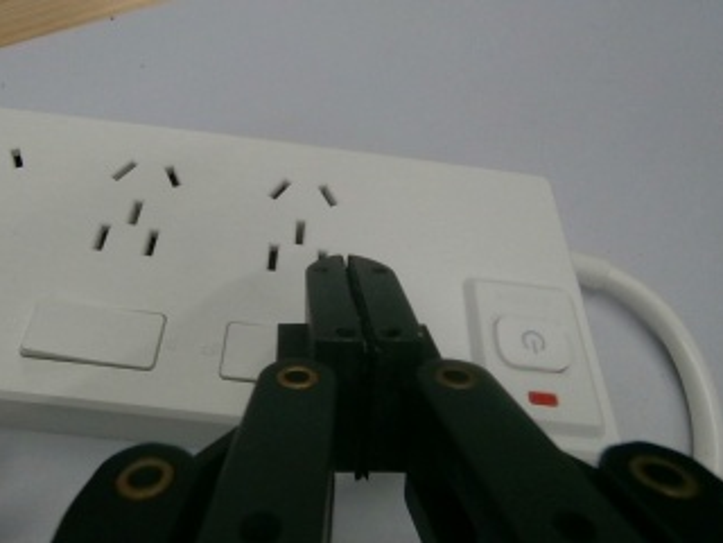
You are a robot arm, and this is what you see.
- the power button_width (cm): 1.8
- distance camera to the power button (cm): 11.9
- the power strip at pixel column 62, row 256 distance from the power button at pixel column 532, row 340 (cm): 11.7
